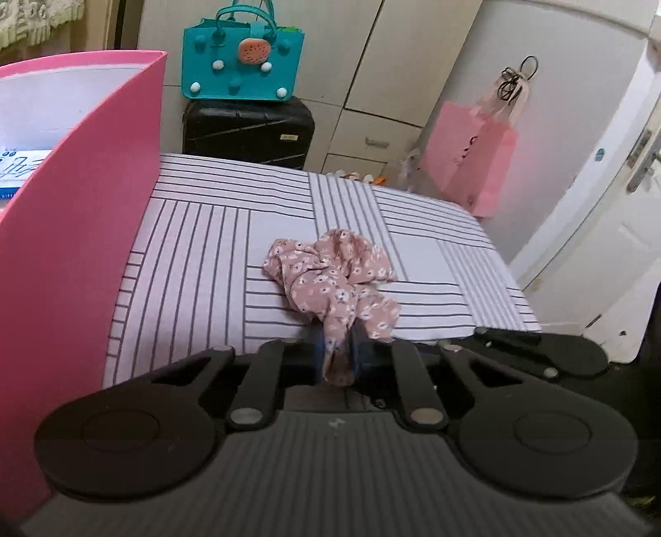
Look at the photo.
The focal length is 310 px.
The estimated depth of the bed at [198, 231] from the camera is eight inches.
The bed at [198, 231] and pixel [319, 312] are five inches apart.
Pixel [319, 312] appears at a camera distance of six inches.
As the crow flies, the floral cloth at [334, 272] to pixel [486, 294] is seven inches.
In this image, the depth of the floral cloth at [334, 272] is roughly seven inches.
